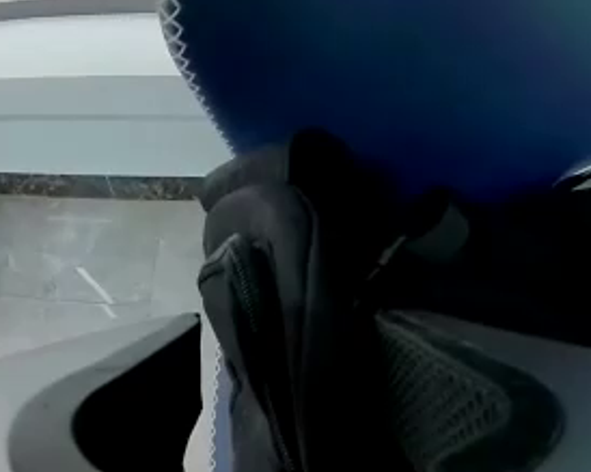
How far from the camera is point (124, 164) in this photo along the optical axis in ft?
2.115

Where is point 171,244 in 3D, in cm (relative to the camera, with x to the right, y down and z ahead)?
(-28.2, 2.6, 72.4)

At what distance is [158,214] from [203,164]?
18.2 centimetres

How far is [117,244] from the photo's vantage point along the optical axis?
27.61 inches

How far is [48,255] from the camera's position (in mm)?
658

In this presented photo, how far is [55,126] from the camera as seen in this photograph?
0.528m

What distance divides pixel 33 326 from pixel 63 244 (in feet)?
0.646

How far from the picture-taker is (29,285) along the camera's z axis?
24.49 inches

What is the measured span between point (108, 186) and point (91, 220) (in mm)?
96

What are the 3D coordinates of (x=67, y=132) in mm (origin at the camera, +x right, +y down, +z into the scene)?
(-459, -188, 545)

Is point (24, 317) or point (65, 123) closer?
point (65, 123)

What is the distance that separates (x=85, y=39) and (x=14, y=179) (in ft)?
1.331

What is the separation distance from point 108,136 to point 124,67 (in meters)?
0.158

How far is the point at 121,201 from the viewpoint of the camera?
743mm

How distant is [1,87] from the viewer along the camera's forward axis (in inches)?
16.79

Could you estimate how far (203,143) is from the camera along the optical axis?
24.32 inches

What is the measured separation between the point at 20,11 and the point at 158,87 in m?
0.510

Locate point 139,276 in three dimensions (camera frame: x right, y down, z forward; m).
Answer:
(-0.338, 0.099, 0.682)

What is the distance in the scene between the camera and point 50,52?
0.469 meters

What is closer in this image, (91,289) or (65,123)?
(65,123)
